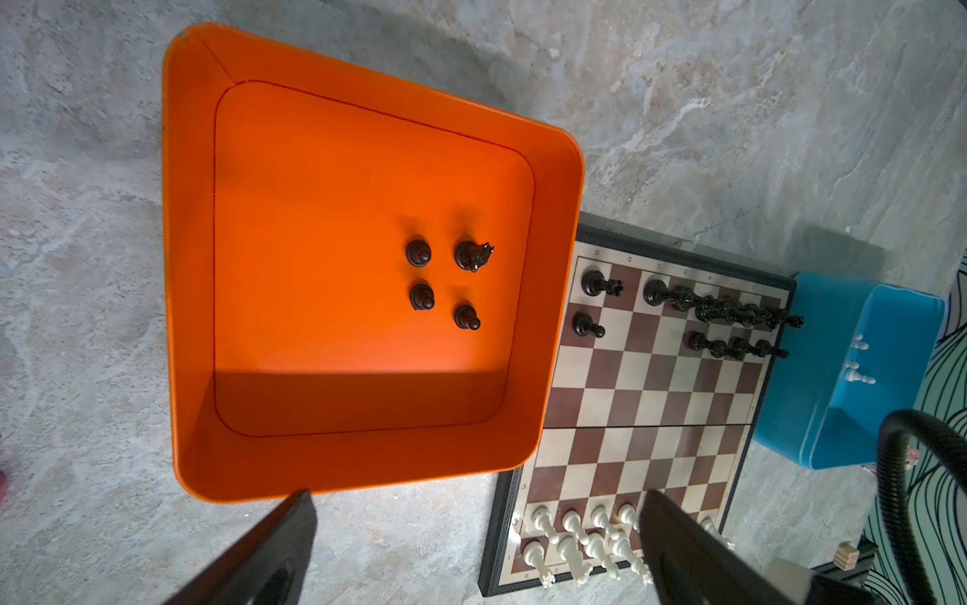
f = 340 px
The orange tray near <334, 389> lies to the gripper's left.
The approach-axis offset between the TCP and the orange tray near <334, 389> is 11 cm.
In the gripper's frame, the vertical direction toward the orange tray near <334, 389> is down.
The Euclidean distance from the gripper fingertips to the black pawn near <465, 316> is 14 cm.
